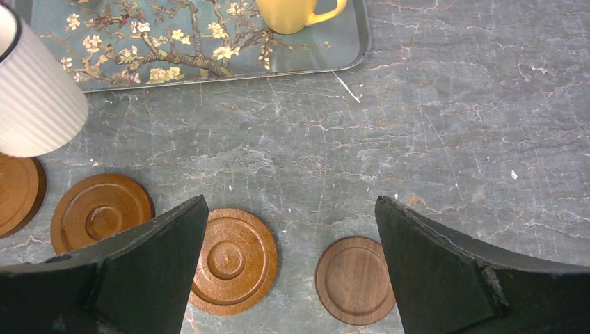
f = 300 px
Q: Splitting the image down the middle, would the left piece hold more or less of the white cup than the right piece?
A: More.
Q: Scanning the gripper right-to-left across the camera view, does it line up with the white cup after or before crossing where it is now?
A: After.
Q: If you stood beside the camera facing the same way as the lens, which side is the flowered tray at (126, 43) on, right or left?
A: Left.
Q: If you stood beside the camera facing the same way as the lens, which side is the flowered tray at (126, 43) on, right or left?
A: Left.
